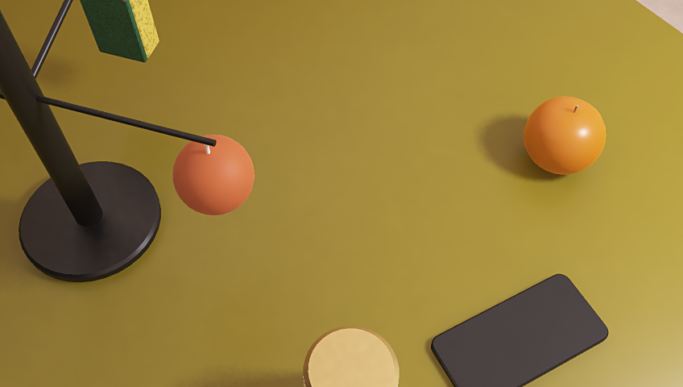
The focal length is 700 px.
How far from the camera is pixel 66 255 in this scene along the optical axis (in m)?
0.699

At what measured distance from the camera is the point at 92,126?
808mm

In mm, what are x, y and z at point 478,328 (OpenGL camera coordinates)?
(130, -128, -666)

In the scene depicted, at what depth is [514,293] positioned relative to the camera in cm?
69.6

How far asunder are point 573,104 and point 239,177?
0.374 m

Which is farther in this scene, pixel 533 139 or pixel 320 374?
pixel 533 139

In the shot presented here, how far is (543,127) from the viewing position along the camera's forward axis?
730 mm

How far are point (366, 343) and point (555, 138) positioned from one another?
1.036ft

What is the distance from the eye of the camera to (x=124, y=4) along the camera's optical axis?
0.684 metres

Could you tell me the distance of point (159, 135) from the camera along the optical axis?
0.802m

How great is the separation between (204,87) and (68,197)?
0.772ft

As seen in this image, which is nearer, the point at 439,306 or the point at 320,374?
the point at 320,374

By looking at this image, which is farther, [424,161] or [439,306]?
[424,161]

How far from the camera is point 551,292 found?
68.8cm

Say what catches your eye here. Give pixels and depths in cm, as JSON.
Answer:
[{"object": "phone", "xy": [520, 337], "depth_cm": 66.2}, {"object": "ball", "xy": [213, 176], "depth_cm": 55.0}]

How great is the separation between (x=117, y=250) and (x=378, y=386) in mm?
317

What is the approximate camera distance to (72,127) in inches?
31.74

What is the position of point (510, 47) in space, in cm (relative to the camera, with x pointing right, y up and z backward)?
(21.2, 18.3, -88.4)
